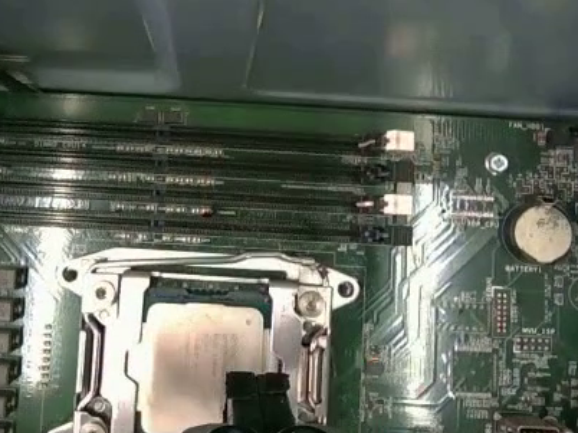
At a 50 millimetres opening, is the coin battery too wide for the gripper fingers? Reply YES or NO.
NO

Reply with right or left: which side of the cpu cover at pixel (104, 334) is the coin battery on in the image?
right

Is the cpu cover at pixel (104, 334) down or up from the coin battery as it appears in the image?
down

